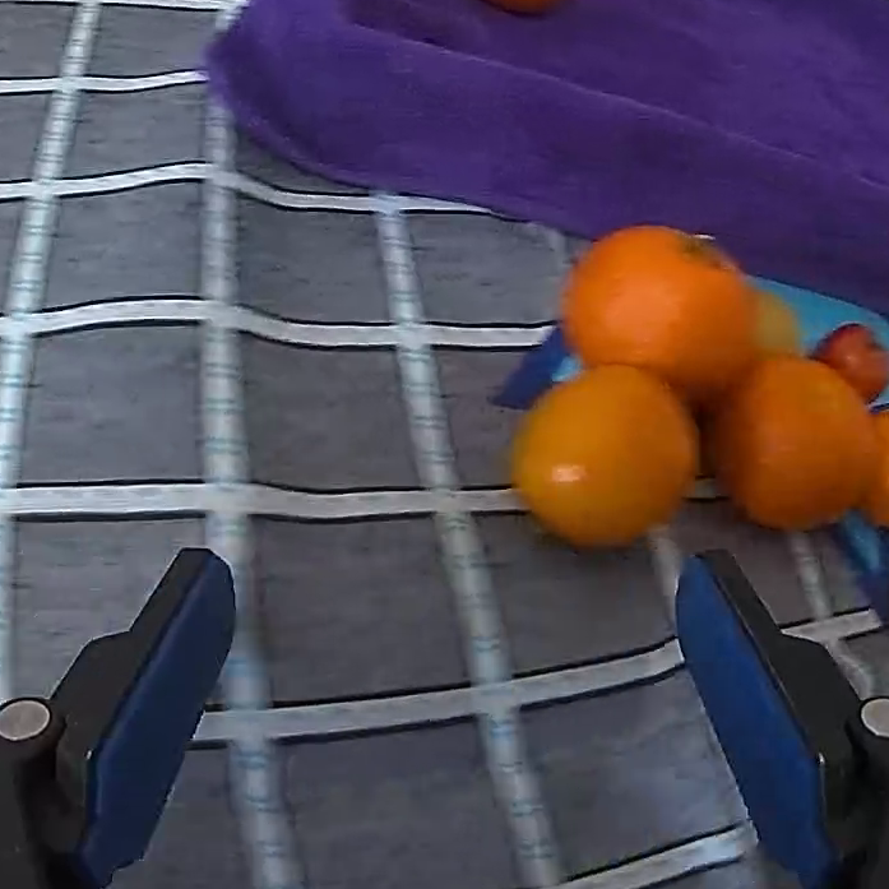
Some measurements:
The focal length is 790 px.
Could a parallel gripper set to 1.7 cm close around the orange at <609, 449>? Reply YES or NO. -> NO.
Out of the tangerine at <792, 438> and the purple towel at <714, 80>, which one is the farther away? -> purple towel
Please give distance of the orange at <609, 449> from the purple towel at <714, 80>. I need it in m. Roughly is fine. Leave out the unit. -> 0.19
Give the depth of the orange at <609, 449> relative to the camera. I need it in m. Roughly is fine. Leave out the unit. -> 0.14
